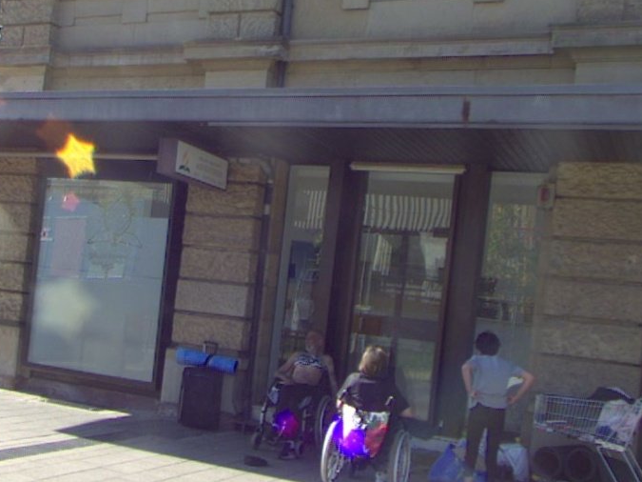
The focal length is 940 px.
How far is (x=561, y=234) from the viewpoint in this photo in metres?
9.77

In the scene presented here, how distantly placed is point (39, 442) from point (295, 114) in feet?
12.5

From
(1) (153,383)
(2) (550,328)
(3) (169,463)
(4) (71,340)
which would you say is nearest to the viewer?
(3) (169,463)

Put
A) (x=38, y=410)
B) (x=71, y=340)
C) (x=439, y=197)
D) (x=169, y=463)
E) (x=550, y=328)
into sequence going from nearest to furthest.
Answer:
(x=169, y=463) < (x=550, y=328) < (x=38, y=410) < (x=71, y=340) < (x=439, y=197)

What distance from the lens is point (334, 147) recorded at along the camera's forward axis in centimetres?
1012

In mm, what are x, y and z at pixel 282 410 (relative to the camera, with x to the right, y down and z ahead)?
(-387, 1614, 9306)

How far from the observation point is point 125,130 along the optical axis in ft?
33.2

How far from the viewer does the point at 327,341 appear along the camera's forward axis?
409 inches

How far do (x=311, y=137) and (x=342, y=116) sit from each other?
0.83m

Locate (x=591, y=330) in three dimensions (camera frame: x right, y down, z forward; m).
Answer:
(2.55, 0.85, 9.54)

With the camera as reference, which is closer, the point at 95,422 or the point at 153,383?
the point at 95,422

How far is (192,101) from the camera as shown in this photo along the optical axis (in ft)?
30.7

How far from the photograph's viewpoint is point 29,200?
11994mm

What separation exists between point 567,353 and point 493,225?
3.17m

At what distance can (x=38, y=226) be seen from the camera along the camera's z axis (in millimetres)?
12036

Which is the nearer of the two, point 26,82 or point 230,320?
point 230,320

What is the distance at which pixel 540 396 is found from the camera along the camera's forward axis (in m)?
9.83

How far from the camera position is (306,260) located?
23.5 metres

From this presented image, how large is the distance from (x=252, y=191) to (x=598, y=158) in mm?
3654

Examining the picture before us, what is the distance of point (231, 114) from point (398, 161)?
214 cm

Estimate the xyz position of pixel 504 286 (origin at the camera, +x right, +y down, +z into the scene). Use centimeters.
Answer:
(227, 58, 1242)

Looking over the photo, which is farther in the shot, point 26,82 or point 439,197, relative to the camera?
point 439,197

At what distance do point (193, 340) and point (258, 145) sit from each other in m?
2.37
